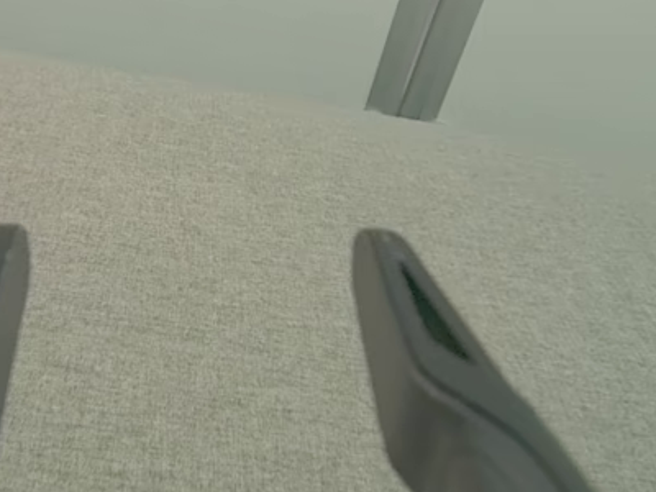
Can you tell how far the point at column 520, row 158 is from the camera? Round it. 0.48 m
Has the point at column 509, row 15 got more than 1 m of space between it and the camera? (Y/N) N
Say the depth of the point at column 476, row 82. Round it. 0.82 m
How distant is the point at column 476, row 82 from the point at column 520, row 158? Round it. 0.36 m
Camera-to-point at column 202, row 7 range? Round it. 0.74 m
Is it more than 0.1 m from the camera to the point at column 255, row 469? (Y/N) Y
